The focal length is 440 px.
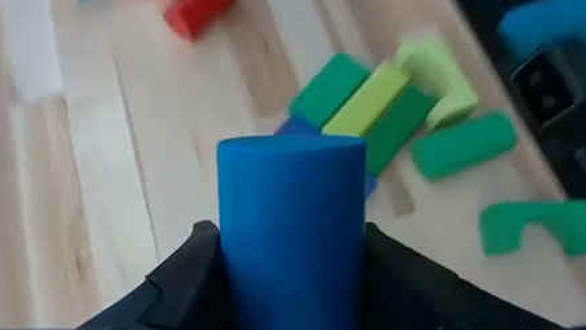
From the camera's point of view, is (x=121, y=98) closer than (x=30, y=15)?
Yes

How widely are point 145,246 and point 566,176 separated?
0.953 ft

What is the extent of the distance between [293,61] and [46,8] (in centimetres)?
21.8

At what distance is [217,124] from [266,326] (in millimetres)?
250

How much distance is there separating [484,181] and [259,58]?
0.186 metres

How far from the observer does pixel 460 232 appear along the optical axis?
11.83 inches

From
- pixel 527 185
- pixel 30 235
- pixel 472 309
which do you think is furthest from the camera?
pixel 527 185

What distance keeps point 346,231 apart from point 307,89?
0.795 ft

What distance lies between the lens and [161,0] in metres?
0.357

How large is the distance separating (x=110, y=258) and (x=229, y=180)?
235mm

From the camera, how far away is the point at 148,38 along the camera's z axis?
1.130ft

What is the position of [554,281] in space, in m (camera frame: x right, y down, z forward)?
(0.164, 0.074, 0.292)

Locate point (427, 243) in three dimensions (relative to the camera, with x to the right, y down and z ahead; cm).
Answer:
(8.7, 5.2, 29.7)

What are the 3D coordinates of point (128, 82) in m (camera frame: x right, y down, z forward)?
(-0.130, -0.065, 0.330)

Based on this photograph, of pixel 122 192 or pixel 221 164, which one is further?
pixel 122 192

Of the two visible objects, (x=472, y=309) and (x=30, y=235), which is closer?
(x=472, y=309)

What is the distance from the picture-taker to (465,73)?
0.342 metres

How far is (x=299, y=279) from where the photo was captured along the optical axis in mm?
82

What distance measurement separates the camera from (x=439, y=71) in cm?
31.4

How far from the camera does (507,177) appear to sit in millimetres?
315

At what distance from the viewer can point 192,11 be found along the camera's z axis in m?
0.325

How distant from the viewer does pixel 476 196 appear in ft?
1.015

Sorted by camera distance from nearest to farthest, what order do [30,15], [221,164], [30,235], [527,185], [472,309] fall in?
[472,309]
[221,164]
[30,235]
[527,185]
[30,15]
